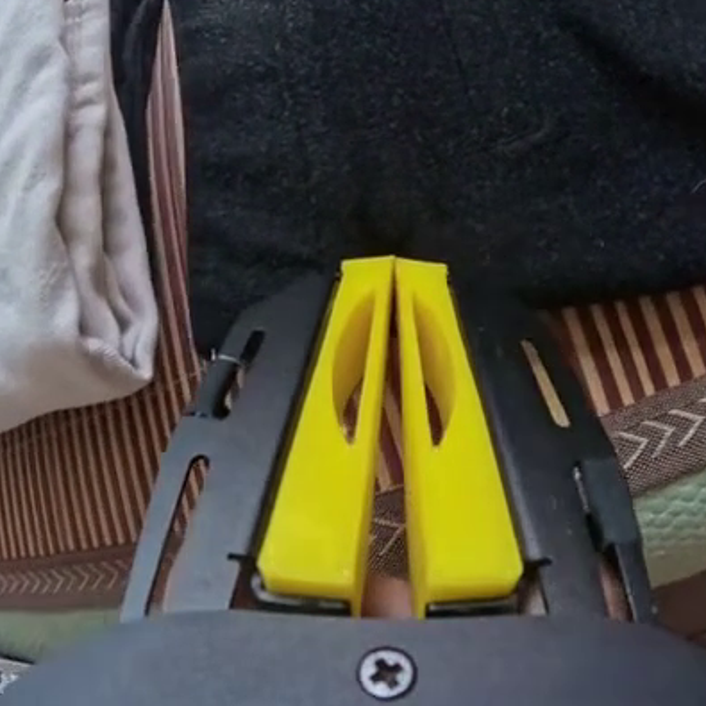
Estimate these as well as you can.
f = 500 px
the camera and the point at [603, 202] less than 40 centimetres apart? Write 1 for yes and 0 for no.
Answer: 1
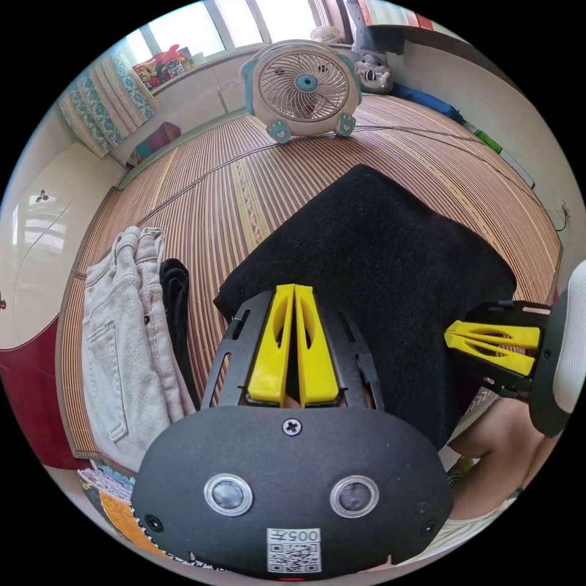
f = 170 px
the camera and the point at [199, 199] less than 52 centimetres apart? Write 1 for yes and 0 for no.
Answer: 1
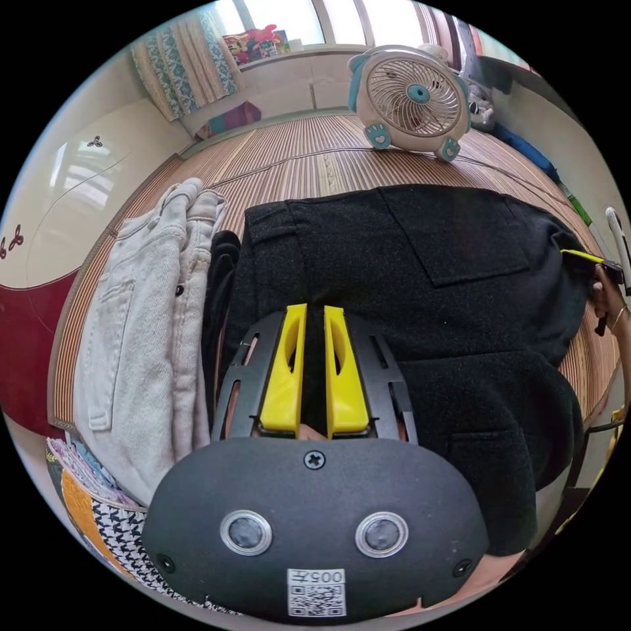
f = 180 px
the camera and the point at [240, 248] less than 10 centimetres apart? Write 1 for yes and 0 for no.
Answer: 0
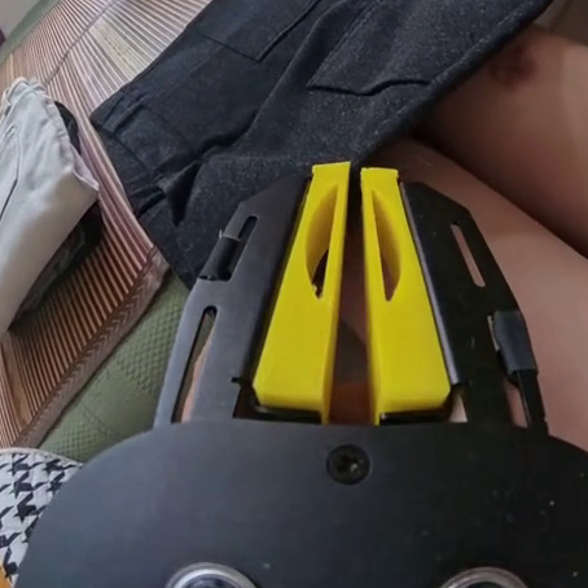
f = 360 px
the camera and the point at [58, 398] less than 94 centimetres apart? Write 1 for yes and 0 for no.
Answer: 1
